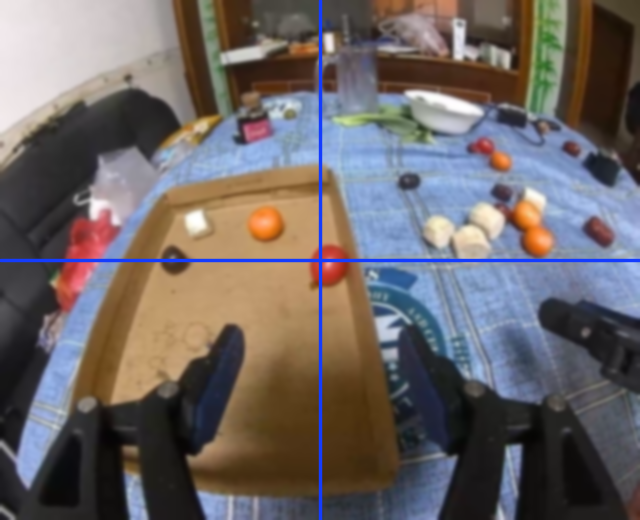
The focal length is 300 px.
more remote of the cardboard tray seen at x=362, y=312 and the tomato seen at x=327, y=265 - the tomato
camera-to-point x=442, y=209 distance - 306 millimeters
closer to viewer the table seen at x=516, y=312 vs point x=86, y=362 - point x=86, y=362
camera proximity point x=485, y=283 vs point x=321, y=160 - point x=485, y=283
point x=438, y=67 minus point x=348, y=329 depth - 597 millimeters
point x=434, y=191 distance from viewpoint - 336 millimeters
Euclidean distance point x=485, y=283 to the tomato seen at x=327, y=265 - 138 millimeters
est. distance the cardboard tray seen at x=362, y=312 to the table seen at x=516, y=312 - 135 millimeters
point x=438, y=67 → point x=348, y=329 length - 1010 millimeters
